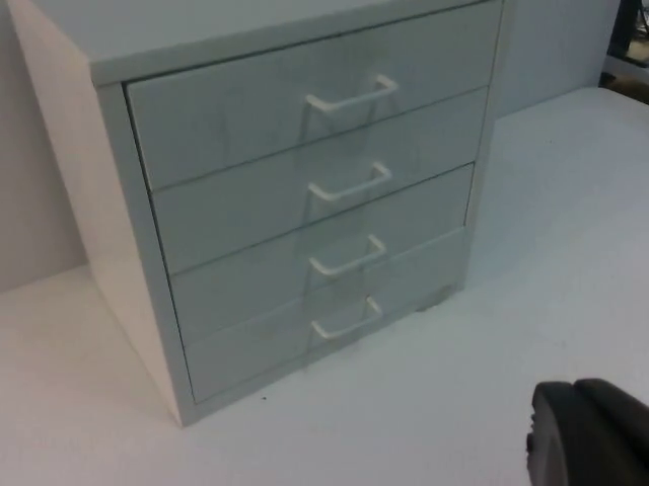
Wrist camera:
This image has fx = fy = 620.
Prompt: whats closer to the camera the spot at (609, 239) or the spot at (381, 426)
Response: spot at (381, 426)

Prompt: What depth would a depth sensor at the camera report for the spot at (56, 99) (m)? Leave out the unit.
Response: 0.489

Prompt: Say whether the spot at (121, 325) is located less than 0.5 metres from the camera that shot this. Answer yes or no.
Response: No

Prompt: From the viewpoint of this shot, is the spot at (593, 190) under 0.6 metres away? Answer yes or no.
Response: No

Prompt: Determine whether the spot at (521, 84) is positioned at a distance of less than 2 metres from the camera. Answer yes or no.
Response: Yes

